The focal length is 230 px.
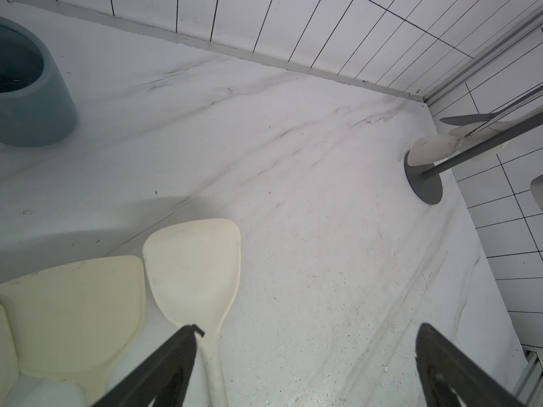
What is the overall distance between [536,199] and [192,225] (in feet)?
2.457

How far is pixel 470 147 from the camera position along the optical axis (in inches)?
16.86

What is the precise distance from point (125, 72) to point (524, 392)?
94.1cm

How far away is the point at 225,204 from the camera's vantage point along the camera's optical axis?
1.013ft

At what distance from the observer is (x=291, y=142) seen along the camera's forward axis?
1.270 feet

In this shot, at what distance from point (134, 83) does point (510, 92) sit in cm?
82.0

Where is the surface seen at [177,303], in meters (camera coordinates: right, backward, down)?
(-0.092, -0.239, 0.093)

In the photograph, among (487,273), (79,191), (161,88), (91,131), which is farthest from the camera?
(487,273)

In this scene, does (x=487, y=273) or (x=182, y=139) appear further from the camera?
(x=487, y=273)

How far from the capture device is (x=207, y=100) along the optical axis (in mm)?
345

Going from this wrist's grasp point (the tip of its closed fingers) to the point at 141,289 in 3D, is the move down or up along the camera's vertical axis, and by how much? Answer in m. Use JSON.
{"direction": "down", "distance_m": 0.023}

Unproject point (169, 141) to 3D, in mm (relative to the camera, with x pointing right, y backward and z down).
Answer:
(-126, -306, -73)

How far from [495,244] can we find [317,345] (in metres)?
0.631

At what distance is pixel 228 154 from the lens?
33.3 cm

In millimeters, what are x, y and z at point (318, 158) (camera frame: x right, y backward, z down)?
(87, -403, -75)

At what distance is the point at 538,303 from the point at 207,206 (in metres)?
0.817

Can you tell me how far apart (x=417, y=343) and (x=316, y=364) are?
255 millimetres

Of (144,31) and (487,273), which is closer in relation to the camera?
(144,31)

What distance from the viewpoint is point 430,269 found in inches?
17.36

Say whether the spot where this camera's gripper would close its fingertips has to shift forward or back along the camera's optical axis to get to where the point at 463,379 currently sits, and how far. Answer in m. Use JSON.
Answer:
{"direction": "back", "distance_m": 0.034}

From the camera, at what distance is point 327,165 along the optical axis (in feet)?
1.333

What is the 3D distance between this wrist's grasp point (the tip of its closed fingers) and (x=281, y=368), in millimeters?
228

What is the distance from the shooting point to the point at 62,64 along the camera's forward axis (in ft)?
0.932

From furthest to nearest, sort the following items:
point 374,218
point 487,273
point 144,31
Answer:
1. point 487,273
2. point 374,218
3. point 144,31

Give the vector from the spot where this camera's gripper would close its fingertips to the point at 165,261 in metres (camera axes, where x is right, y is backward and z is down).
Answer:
(-0.110, -0.135, 0.001)

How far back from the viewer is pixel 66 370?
0.665ft

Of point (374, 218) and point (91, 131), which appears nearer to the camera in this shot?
point (91, 131)
